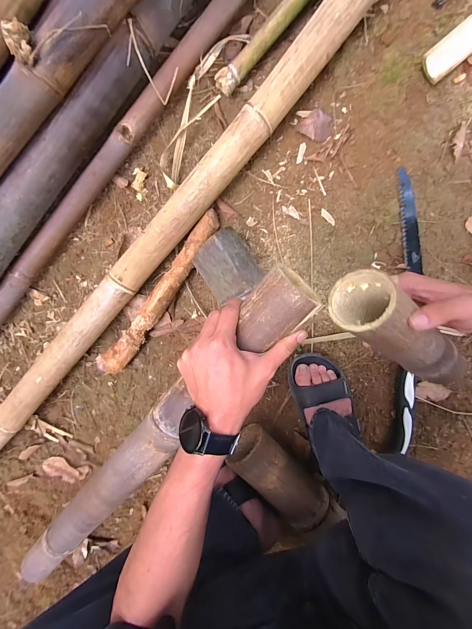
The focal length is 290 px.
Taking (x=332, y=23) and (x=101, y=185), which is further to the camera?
(x=101, y=185)

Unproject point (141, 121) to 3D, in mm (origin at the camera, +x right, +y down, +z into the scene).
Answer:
(-173, -354, 529)

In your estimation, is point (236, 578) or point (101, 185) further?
point (101, 185)

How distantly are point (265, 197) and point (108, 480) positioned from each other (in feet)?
1.861

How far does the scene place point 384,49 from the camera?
20.41 inches

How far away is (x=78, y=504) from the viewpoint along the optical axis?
50.7cm

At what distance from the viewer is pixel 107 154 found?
1.757 feet

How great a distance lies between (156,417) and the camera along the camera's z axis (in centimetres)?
38.7

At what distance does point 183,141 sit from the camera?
1.791 feet

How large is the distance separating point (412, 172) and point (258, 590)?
2.441 feet

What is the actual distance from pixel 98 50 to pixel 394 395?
794mm

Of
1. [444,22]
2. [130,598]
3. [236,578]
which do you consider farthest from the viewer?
[444,22]

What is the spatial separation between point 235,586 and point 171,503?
241 mm

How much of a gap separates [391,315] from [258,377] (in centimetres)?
13.5

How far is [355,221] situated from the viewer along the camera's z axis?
56.4 cm

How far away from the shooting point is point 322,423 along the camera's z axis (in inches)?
18.56

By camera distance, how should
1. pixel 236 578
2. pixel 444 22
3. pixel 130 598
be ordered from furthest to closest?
pixel 444 22 > pixel 236 578 > pixel 130 598

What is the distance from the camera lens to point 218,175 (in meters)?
0.507

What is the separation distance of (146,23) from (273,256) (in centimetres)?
42.2

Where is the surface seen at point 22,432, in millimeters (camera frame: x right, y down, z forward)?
(-501, 277, 678)

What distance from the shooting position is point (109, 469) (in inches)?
17.81

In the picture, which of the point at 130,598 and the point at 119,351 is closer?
the point at 130,598

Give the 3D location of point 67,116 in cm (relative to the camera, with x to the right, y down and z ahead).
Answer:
(-26.9, -31.5, 45.8)
